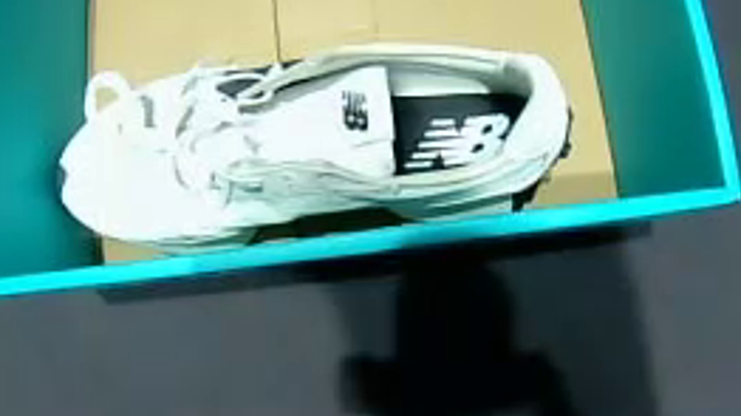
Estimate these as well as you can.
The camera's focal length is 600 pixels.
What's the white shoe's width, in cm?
7.8 centimetres
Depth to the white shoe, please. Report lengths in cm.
27.4 centimetres
